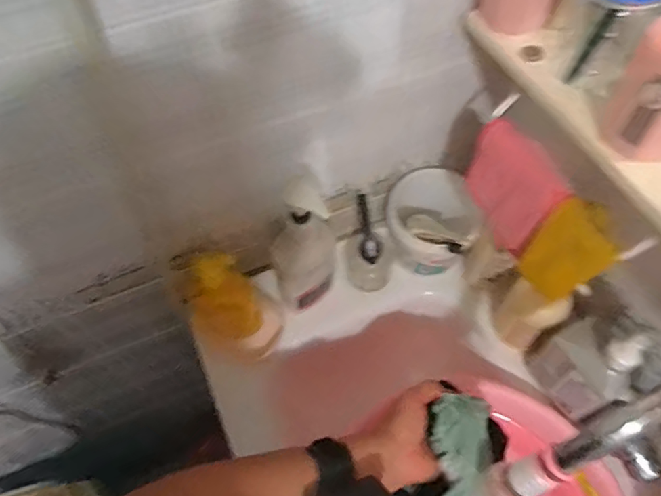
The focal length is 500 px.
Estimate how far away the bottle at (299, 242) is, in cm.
64.6
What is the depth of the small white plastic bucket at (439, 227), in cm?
74.7
